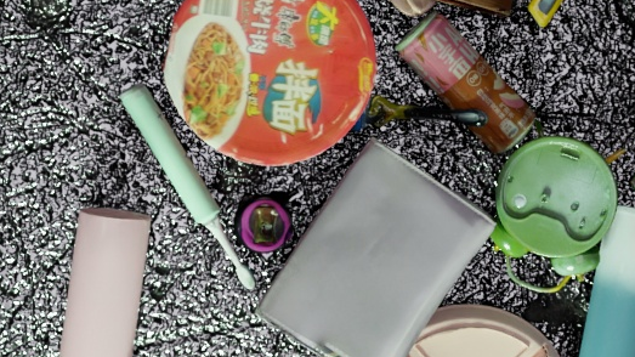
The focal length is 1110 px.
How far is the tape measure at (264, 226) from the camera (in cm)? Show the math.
Edges: (265, 195), (265, 253)
True span across the line of sight ≈ 5.6 cm
Span in pixels = 253 - 195 = 58 px
Distance from the camera = focal length * true span / span in pixels = 1110 * 5.6 / 58 = 107.2 cm
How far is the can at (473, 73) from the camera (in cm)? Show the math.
Edges: (414, 27), (522, 140)
True span across the line of sight ≈ 15.2 cm
Span in pixels = sqrt((522 - 414)^2 + (140 - 27)^2) = 156 px
Distance from the camera = focal length * true span / span in pixels = 1110 * 15.2 / 156 = 108.2 cm
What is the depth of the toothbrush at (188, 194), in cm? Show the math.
Edges: (129, 86), (250, 289)
True span across the line of sight ≈ 22.5 cm
Span in pixels = sqrt((250 - 129)^2 + (289 - 86)^2) = 236 px
Distance from the camera = focal length * true span / span in pixels = 1110 * 22.5 / 236 = 105.8 cm
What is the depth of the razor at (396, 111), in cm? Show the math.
Edges: (357, 121), (488, 117)
True span across the line of sight ≈ 12.6 cm
Span in pixels = sqrt((488 - 357)^2 + (121 - 117)^2) = 131 px
Distance from the camera = focal length * true span / span in pixels = 1110 * 12.6 / 131 = 106.8 cm
